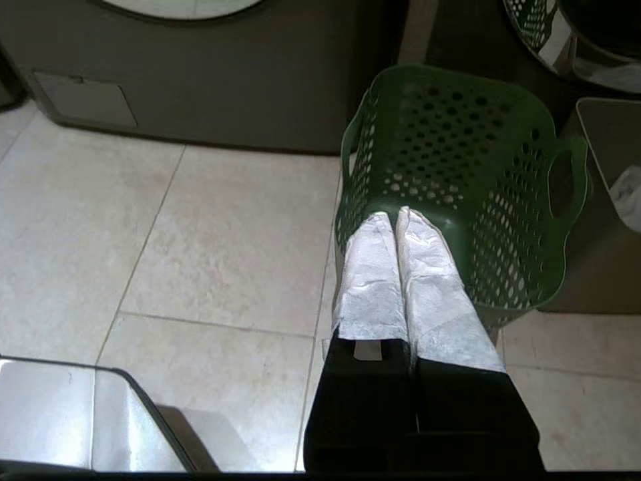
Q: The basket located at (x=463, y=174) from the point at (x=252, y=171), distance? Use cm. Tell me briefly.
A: ~43.2 cm
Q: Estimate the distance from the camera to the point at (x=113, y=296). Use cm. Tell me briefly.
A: It's about 75.9 cm away.
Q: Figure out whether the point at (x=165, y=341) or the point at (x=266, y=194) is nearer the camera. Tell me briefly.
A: Going with the point at (x=165, y=341).
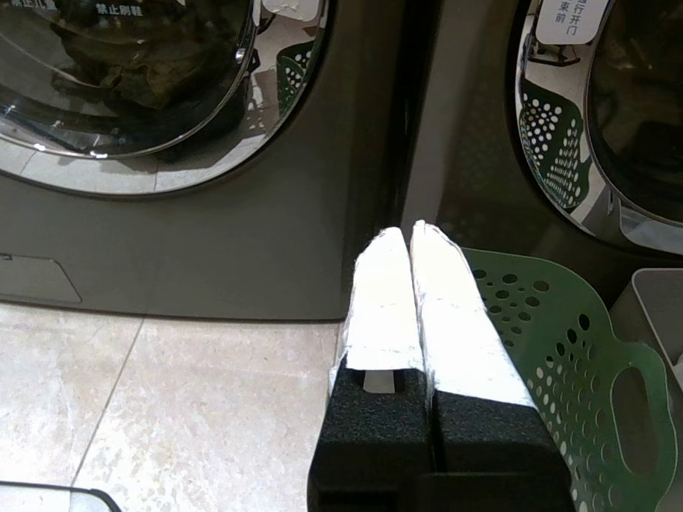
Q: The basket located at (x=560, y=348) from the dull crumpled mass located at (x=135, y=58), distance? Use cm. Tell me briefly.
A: ~59.1 cm
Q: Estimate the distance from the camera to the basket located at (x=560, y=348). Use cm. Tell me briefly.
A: It's about 59.6 cm away.
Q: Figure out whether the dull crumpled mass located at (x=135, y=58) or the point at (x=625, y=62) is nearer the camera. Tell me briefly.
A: Going with the point at (x=625, y=62).
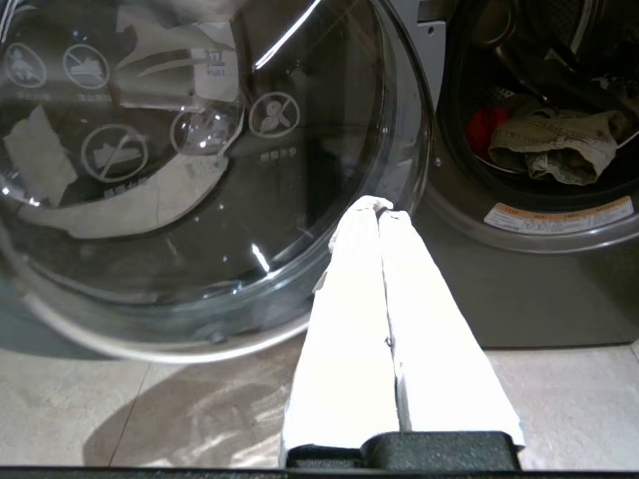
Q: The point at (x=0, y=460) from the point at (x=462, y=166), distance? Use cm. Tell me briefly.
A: ~89.2 cm
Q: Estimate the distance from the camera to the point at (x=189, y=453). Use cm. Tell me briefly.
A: It's about 73.1 cm away.
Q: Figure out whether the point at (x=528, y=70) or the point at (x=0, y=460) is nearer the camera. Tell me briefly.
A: Going with the point at (x=0, y=460).
